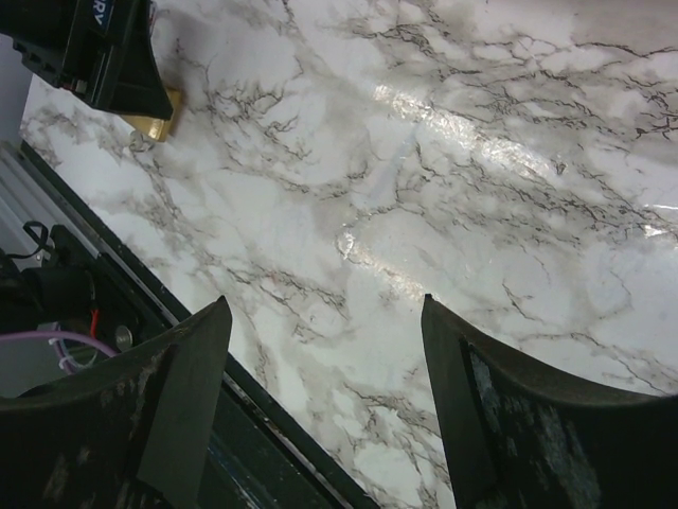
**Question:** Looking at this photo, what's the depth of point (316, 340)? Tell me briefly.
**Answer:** I'd say 341 millimeters.

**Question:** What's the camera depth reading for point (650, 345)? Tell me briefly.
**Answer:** Depth: 231 millimeters.

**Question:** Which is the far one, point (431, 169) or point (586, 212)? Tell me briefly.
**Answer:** The more distant is point (431, 169).

